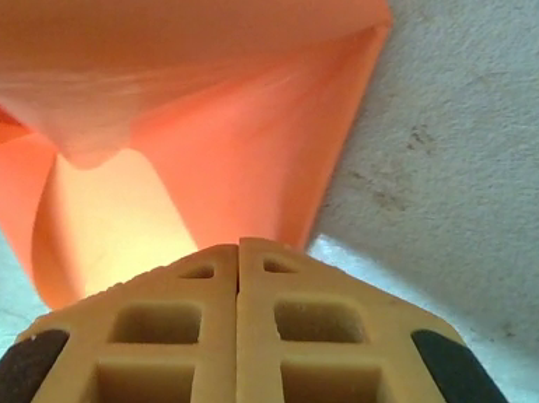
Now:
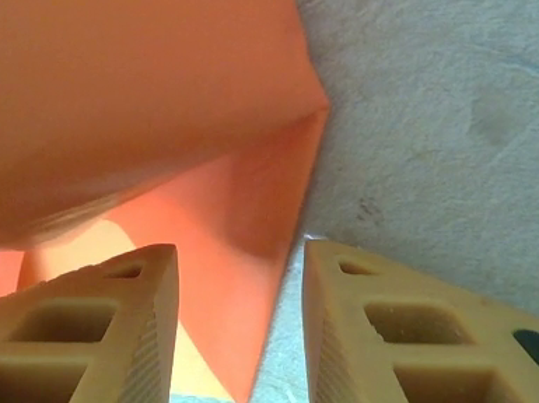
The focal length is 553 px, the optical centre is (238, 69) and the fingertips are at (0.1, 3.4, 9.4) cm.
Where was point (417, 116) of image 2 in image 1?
[483, 37]
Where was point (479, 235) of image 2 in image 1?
out of view
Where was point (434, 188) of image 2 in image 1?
[495, 113]
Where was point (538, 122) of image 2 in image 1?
out of view
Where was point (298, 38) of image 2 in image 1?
out of view
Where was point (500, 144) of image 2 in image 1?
out of view
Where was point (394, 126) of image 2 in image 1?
[456, 48]
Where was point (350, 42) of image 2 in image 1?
out of view
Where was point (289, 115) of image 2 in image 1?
[351, 23]
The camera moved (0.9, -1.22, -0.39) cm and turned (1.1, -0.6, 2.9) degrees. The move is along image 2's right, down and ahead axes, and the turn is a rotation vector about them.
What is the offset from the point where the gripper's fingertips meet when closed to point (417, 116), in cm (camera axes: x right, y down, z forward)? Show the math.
Match in image 1: (483, 37)
Lens distortion: small
Corrected for the turn = (483, 37) rotated by (-1.1, 0.6, -2.9) degrees = (488, 35)
Parallax in y = 35 − 116 = -81 px
Pixels from centre = 35 − 69 = -34 px
Depth = (focal length × move down − pixels from centre × move ahead) ÷ parallax = (553 × (-1.22) − (-34) × (-0.39)) ÷ (-81) = (-674.66 − 13.26) ÷ (-81) = -687.92 ÷ (-81) = 8.5 cm
Right of the camera = (x − centre x) × depth ÷ focal length = (417 − 238) × 8.5 ÷ 553 = 2.8 cm
Down from the camera = (y − centre y) × depth ÷ focal length = (116 − 69) × 8.5 ÷ 553 = 0.7 cm
From the fingertips = (right, down, depth) − fingertips = (2.8, 0.7, 8.5) − (0.1, 3.4, 9.4) = (2.7, -2.7, -0.9) cm
Is that point where the fingertips would close? no
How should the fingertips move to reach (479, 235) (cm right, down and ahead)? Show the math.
Match in image 1: out of view, so can't triangulate
Depth by eye ≈ 8.2 cm
Right of the camera = (x − centre x) × depth ÷ focal length = (479 − 238) × 8.2 ÷ 553 = 3.6 cm
Down from the camera = (y − centre y) × depth ÷ focal length = (235 − 69) × 8.2 ÷ 553 = 2.5 cm
From the fingertips = (right, down, depth) − fingertips = (3.6, 2.5, 8.2) − (0.1, 3.4, 9.4) = (3.5, -0.9, -1.2) cm
Is that point where the fingertips would close? maybe
